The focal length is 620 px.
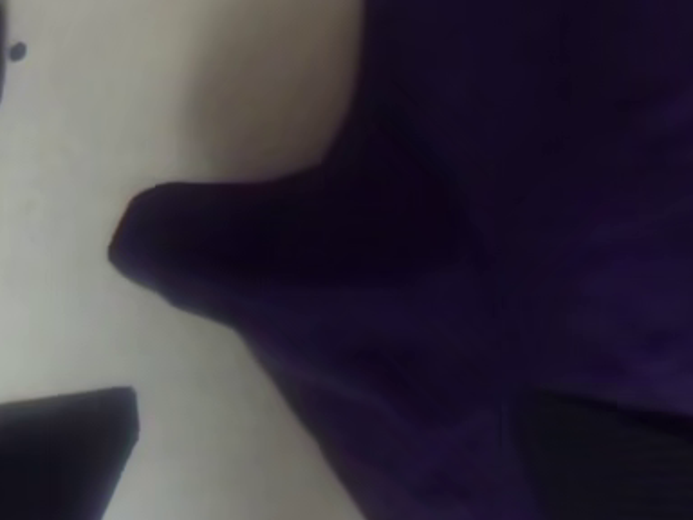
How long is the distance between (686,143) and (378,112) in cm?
8.4

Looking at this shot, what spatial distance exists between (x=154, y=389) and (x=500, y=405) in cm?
9.6

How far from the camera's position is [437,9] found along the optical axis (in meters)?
0.157

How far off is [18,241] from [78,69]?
5.7 centimetres

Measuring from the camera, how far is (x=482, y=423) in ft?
0.507

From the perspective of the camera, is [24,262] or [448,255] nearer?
[448,255]

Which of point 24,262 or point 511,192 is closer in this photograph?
point 511,192

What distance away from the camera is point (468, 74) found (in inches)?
6.16

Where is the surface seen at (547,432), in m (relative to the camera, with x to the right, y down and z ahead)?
(0.033, 0.029, 0.097)

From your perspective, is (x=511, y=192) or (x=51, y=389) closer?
(x=511, y=192)

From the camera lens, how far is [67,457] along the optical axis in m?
0.080

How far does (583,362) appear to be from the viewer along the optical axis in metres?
0.148

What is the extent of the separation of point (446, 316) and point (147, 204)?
8.7 cm

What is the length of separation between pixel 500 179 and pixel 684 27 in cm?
7.1

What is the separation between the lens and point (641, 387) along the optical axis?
146 millimetres

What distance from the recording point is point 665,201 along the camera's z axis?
0.147m

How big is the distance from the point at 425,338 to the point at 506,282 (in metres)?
0.025

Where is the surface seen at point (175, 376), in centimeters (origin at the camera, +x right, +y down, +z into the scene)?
(-4.8, 3.3, 16.9)

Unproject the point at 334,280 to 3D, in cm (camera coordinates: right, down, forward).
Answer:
(-0.3, 0.5, 15.8)

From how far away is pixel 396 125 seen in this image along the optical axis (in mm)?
159

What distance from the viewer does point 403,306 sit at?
0.157m
